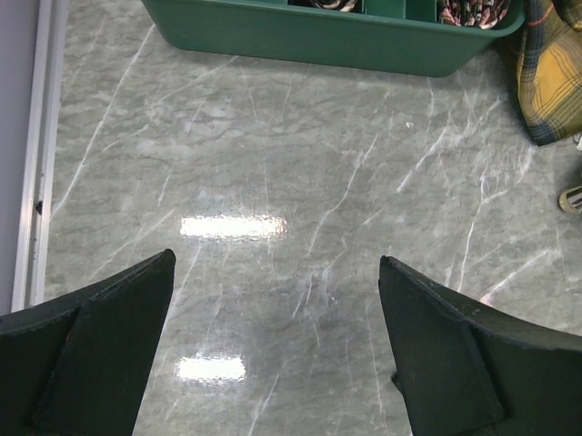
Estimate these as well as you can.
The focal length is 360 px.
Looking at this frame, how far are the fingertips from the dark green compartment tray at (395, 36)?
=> 225 millimeters
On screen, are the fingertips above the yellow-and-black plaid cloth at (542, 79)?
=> no
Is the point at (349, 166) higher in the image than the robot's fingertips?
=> yes
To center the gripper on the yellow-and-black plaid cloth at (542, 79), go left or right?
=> right
